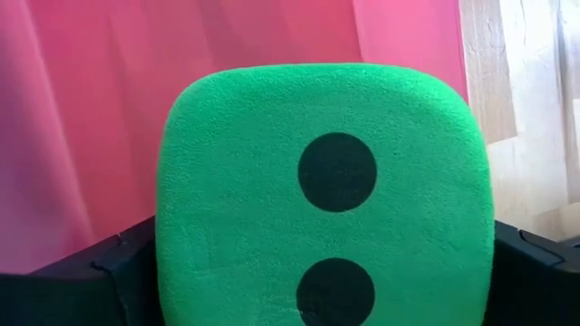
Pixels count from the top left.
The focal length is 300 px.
Q1. you're the gripper. is the bright green die at (x=326, y=194) less than 9.9 centimetres from your fingertips? Return a boolean.
A1. true

